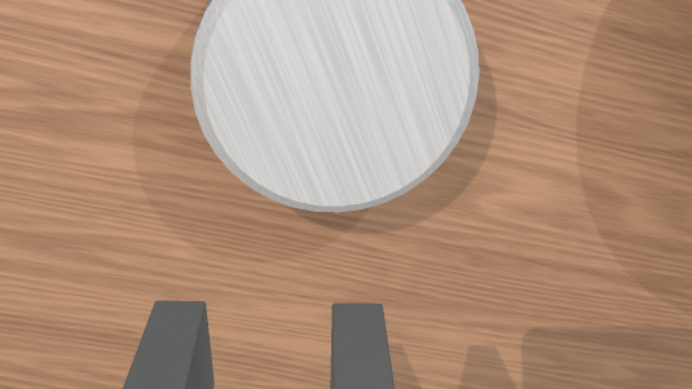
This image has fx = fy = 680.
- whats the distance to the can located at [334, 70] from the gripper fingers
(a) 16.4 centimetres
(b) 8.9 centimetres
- b
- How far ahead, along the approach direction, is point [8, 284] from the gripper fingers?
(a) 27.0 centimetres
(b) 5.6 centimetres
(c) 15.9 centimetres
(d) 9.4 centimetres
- d
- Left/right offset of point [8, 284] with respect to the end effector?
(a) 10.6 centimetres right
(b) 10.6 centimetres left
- b
